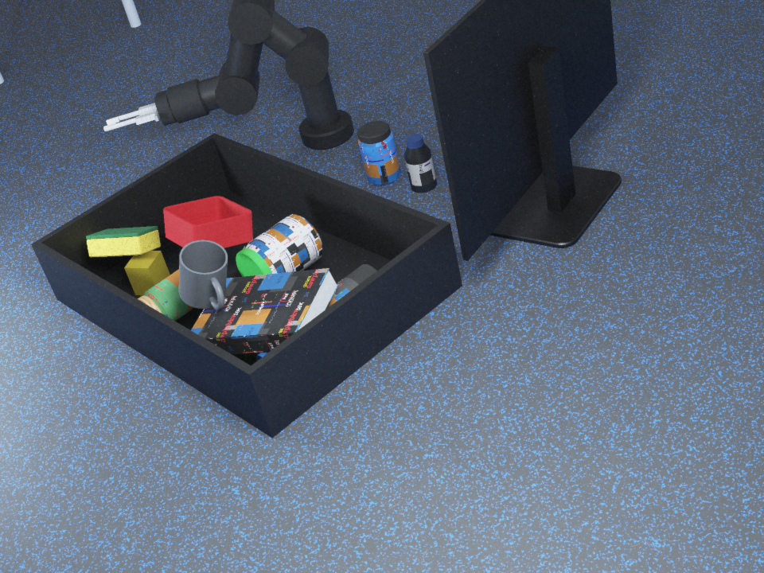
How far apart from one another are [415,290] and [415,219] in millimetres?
117

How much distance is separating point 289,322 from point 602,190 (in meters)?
0.603

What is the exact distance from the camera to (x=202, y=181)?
208.5 cm

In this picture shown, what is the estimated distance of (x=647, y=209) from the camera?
182.6cm

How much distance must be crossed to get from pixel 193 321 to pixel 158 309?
2.59 inches

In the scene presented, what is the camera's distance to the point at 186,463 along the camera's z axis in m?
1.564

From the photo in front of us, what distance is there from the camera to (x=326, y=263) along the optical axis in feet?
6.174

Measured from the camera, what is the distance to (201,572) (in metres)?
1.401

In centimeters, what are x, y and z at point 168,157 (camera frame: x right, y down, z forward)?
(-43.8, -26.5, 230.6)

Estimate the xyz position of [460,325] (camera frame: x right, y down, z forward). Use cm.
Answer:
(11.7, 5.8, 168.6)

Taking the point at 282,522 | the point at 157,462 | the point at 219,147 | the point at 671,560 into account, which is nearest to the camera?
the point at 671,560

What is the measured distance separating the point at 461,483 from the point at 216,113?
4.120 feet

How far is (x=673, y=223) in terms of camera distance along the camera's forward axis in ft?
5.847

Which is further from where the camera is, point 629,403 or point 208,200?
point 208,200

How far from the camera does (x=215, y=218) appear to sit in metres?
1.900

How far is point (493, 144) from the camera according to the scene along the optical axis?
1.666 metres
